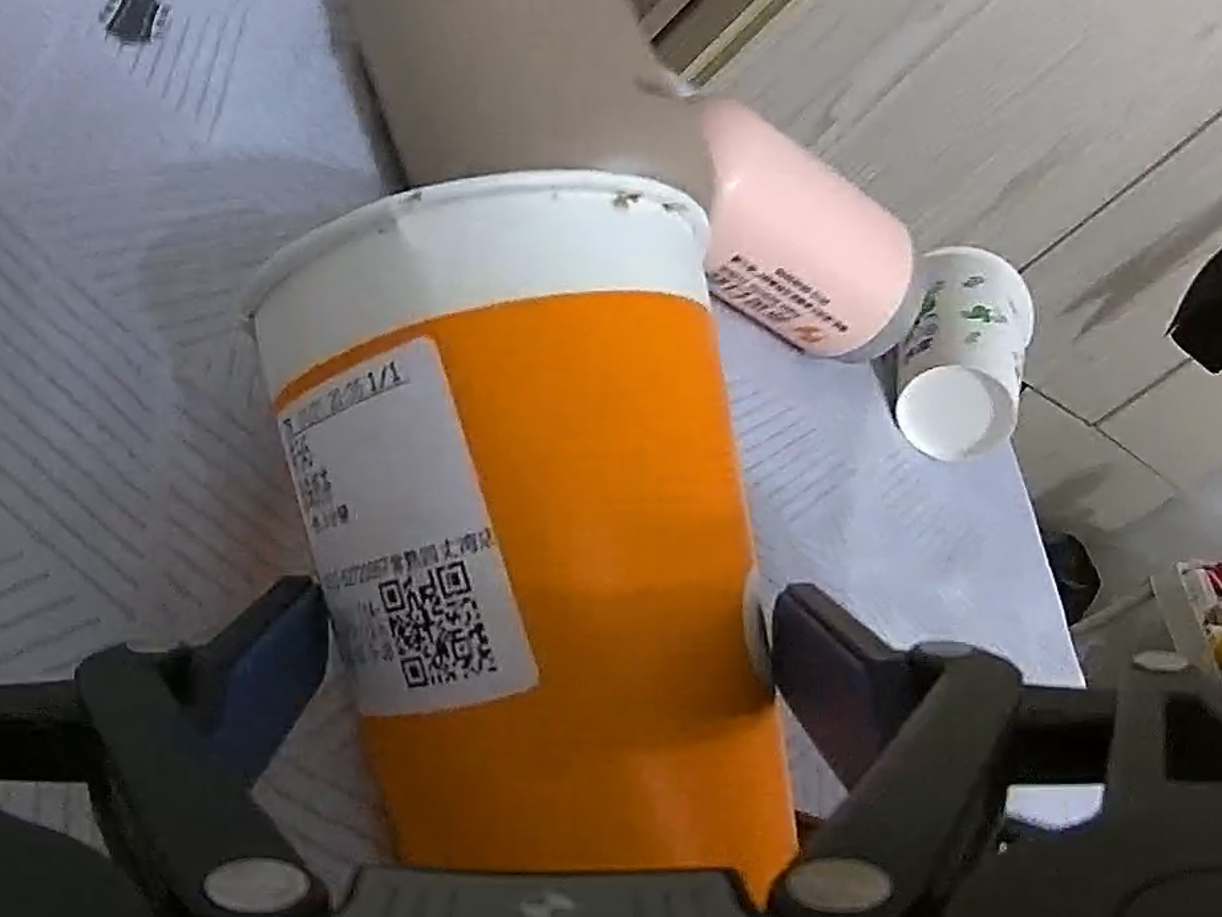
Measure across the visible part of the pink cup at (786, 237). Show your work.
Real size ≈ 5.9 cm
Edges: (736, 307), (834, 172)
Size in pixels = √((834 − 736)² + (307 − 172)²) = 167 px
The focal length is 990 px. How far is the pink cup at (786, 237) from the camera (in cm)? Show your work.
Distance from the camera = focal length × real size / size in pixels = 990 × 5.9 / 167 = 35.0 cm
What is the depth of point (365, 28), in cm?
26.4
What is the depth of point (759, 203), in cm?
31.1
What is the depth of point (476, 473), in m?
0.128
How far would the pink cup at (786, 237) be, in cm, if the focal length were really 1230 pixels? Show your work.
Distance from the camera = focal length × real size / size in pixels = 1230 × 5.9 / 167 = 43.5 cm
